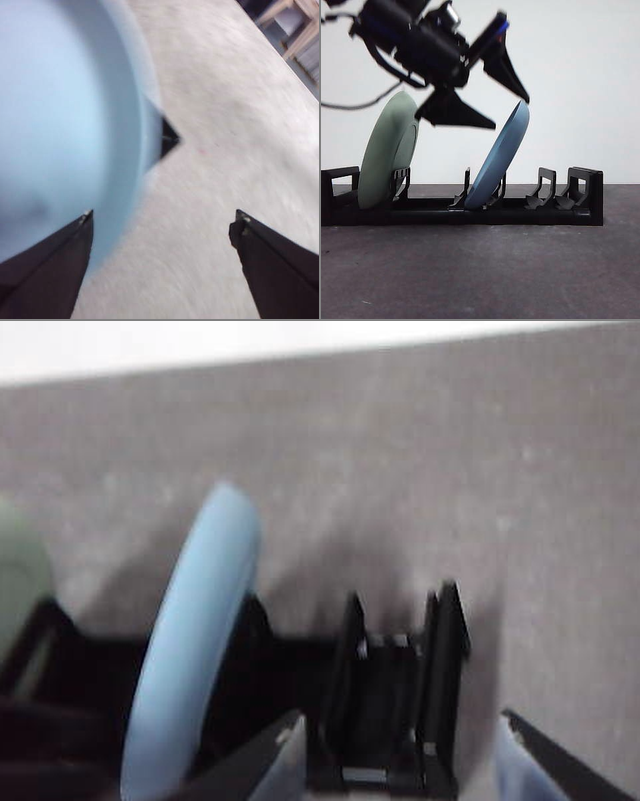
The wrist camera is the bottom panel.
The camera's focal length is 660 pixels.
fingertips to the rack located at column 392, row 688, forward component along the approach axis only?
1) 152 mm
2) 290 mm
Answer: 2
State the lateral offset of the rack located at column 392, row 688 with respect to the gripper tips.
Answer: left by 6 mm
